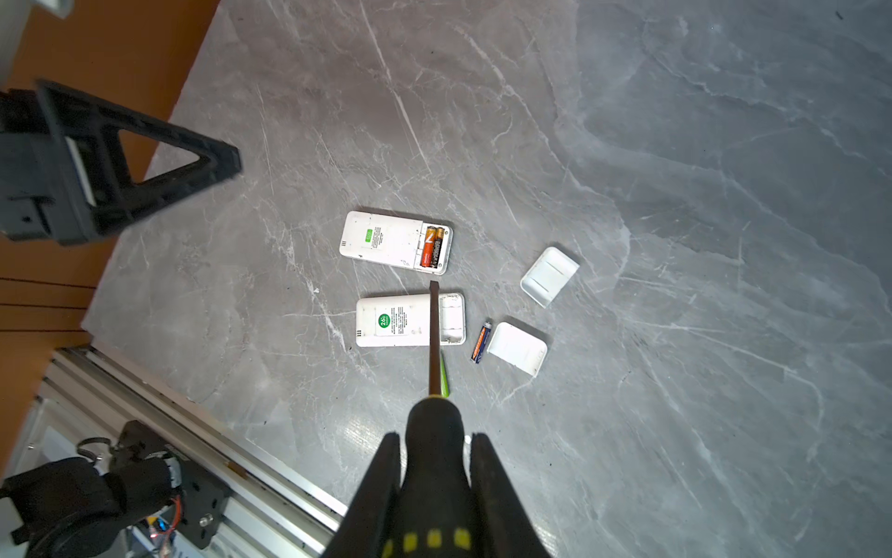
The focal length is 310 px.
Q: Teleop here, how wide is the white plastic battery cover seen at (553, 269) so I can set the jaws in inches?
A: 1.4 inches
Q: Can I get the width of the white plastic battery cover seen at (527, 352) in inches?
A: 1.4 inches
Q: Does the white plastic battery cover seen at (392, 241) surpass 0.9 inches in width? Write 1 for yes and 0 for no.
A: 1
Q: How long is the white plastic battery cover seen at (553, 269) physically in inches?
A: 2.2 inches
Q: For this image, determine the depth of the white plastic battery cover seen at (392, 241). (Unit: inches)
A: 14.8 inches
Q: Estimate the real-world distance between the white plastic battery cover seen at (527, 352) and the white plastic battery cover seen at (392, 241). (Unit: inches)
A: 7.6 inches
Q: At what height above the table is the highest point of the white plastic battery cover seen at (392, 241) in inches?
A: 0.7 inches
